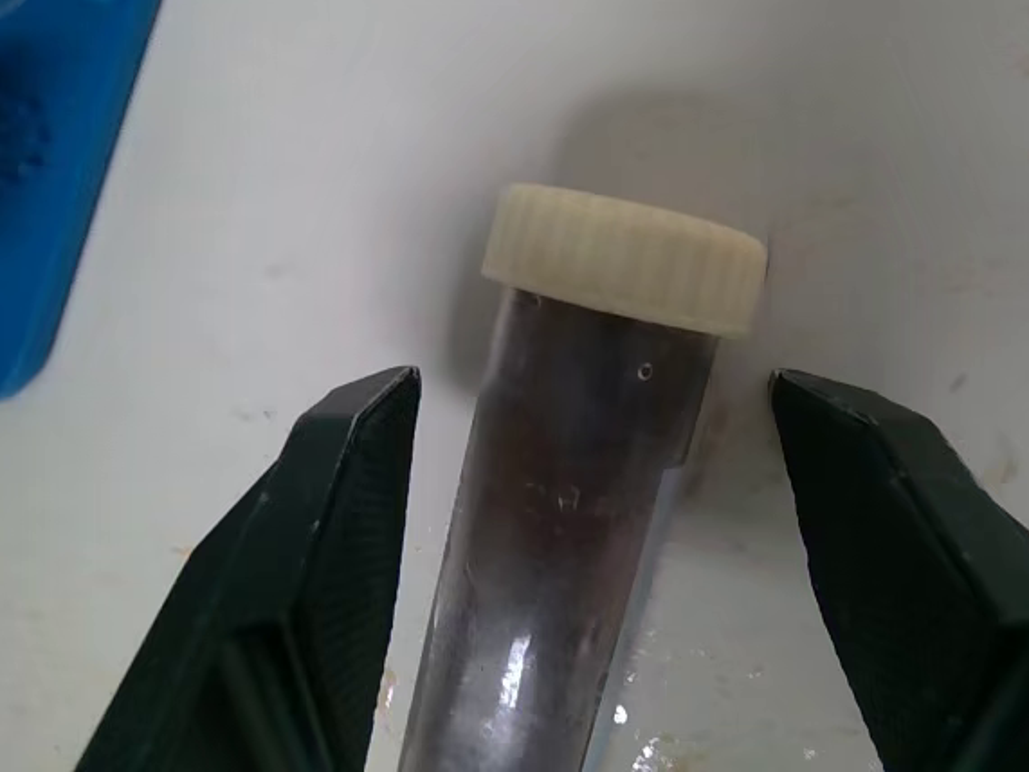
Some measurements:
longest dimension the cream cap at (622, 258)
A) 0.8 cm
B) 7.0 cm
C) 1.7 cm
D) 3.5 cm
D)
How wide is the cream cap at (622, 258), so I know how far to open the claw?
1.3 cm
Depth of the dark brown tube at (573, 502) from the viewer?
A) 5.6 cm
B) 8.9 cm
C) 3.5 cm
B)
How much distance separates the camera from the cream cap at (622, 258)?
A) 3.8 cm
B) 8.2 cm
C) 17.7 cm
D) 1.8 cm
B)
